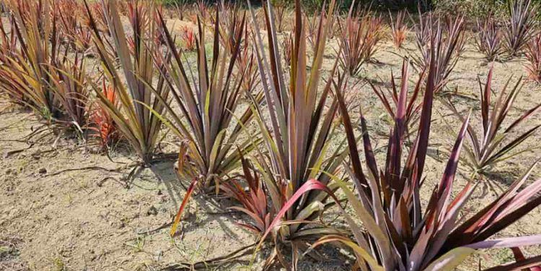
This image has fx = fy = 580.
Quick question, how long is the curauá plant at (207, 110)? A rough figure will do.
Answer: Best guess, 110 cm.
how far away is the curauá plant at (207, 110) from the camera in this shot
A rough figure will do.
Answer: Roughly 277 cm.
